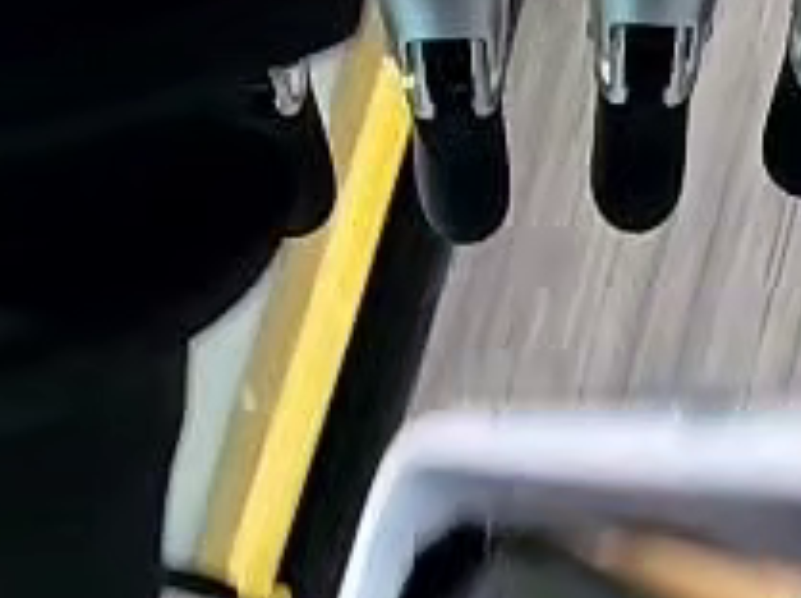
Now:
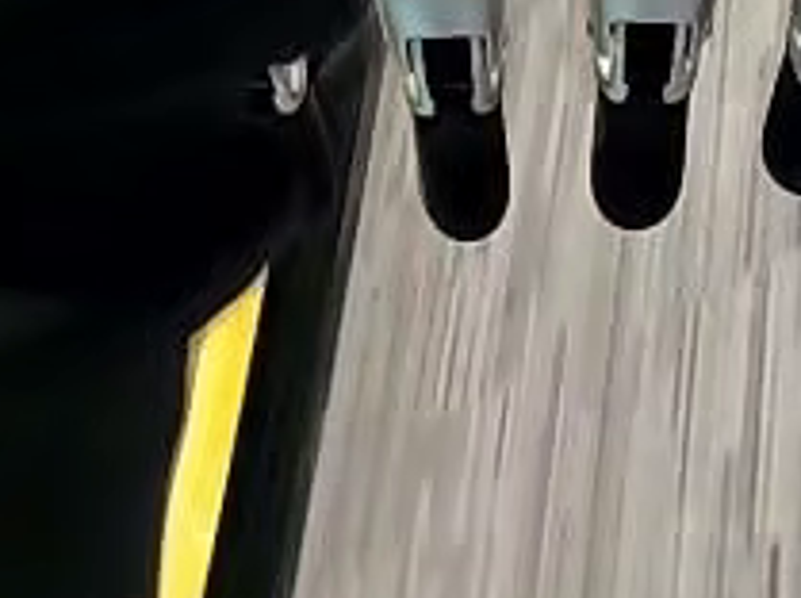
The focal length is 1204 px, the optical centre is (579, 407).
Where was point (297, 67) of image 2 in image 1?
on the gripper
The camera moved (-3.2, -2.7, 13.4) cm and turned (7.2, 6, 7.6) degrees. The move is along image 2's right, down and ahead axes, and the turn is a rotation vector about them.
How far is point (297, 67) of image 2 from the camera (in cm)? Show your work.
Same point in image 1: it moves with the camera, so can't triangulate
Estimated depth ~ 7.2 cm
